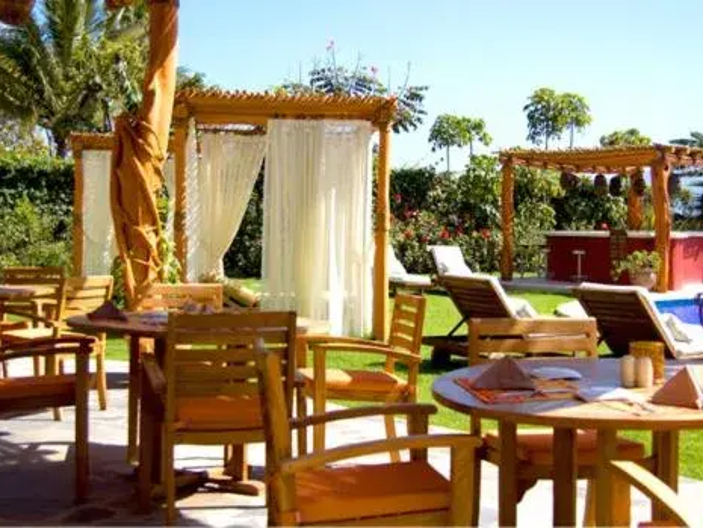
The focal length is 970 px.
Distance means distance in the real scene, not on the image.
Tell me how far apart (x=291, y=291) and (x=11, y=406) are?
18.3ft

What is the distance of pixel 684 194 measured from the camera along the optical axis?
75.1 ft

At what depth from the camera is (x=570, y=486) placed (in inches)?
114

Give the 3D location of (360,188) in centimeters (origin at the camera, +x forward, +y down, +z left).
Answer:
(981, -76, -9)

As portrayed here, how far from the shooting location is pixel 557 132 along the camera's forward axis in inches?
1283

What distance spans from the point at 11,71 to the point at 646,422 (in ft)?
69.6

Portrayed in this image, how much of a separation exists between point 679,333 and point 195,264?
5.77m

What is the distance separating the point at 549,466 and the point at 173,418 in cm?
147

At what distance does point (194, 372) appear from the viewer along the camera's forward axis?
3.81 m

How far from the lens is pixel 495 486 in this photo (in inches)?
176

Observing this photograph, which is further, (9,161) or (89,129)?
(89,129)

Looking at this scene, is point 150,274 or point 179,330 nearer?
point 179,330

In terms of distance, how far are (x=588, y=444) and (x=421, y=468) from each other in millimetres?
708

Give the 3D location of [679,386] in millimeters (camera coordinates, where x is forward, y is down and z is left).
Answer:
(2713, 343, -920)

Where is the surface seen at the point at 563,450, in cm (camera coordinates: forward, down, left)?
(289, 55, -63)

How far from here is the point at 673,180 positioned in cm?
1794

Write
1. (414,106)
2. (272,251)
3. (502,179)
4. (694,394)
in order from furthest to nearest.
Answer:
(414,106), (502,179), (272,251), (694,394)

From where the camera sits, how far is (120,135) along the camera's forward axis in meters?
7.25

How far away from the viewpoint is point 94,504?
13.9ft

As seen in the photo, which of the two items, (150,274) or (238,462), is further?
(150,274)

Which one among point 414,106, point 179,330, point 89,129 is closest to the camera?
point 179,330

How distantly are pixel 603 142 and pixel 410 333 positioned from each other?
90.4ft

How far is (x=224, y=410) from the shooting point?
12.8ft
